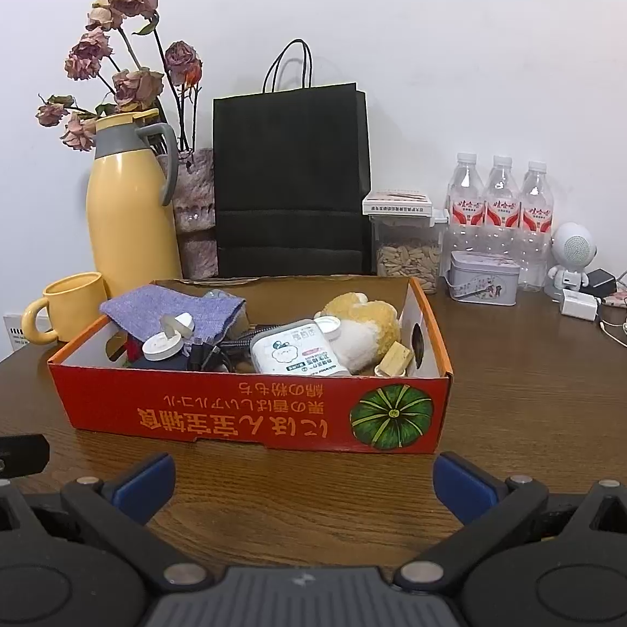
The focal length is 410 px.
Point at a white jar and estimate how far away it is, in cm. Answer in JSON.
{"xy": [296, 349], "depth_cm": 32.1}
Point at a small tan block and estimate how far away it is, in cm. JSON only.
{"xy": [394, 360], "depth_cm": 37.3}
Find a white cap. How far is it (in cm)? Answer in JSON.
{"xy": [163, 347], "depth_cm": 35.9}
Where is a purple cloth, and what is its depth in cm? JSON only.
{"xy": [171, 309], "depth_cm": 42.5}
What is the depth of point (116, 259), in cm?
50.3
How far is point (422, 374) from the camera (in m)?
0.332
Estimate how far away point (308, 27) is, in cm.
50.6
